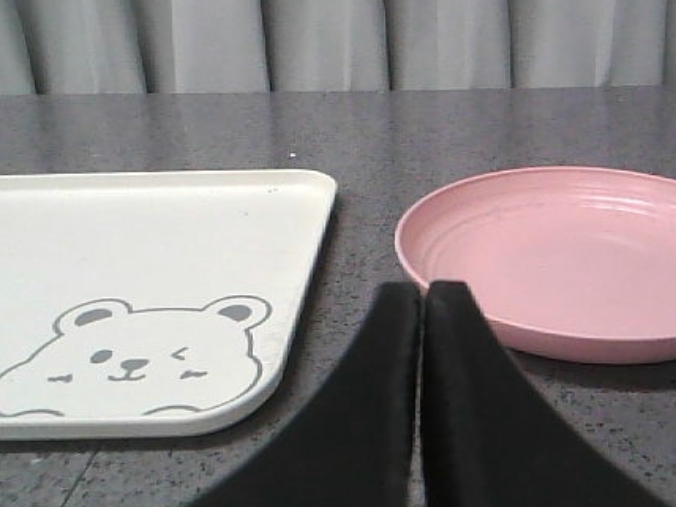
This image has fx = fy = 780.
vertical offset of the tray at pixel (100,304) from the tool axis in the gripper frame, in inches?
down by 5.7 inches
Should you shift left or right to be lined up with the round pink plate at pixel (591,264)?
right
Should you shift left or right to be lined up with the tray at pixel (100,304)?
left
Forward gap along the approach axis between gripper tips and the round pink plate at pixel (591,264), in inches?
~10.4 inches
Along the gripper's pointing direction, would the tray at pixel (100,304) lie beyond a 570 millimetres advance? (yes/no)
no
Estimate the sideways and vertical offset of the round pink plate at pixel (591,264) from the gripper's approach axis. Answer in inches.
right by 3.6 inches / down by 5.4 inches
